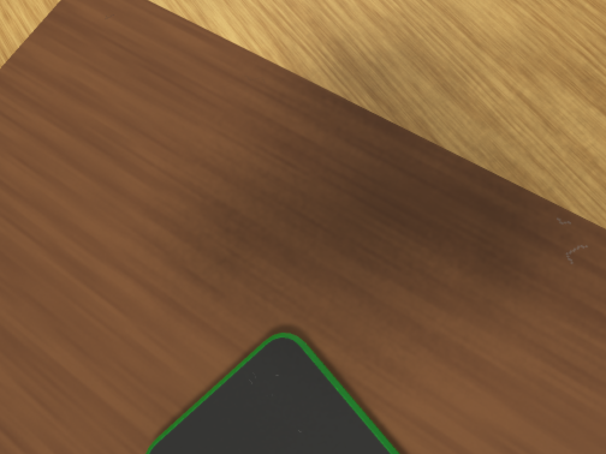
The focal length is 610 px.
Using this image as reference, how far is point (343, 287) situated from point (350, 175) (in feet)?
0.15

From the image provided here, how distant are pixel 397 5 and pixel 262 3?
6.4cm

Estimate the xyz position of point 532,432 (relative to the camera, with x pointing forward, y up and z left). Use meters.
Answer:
(0.200, -0.069, -0.076)

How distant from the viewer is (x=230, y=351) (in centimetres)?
23.2

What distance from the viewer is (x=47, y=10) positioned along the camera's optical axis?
0.31m

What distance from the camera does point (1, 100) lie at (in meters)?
0.30

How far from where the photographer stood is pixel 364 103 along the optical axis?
0.840 ft

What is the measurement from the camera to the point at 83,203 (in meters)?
0.27

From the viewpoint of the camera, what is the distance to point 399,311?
223mm

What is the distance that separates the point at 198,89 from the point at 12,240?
0.10m

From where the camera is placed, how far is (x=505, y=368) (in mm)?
208

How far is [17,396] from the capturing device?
0.801ft

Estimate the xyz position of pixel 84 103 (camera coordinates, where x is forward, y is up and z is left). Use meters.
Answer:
(0.287, 0.058, 0.102)

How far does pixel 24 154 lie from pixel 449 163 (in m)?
0.19

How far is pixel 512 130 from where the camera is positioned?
23.8cm

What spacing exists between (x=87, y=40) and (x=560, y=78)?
0.22 m

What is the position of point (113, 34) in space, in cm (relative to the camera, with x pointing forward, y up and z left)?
(29.8, 9.4, 9.2)
